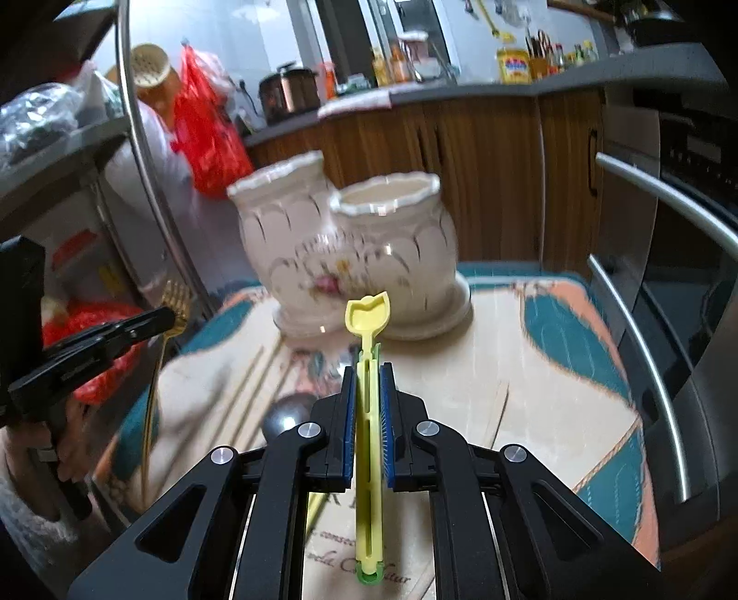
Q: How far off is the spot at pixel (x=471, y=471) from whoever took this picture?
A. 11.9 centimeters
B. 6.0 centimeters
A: B. 6.0 centimeters
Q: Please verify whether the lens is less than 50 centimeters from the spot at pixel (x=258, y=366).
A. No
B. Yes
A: B. Yes
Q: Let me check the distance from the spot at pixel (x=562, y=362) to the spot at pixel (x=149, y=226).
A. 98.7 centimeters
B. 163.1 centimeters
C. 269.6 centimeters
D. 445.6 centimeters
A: A. 98.7 centimeters
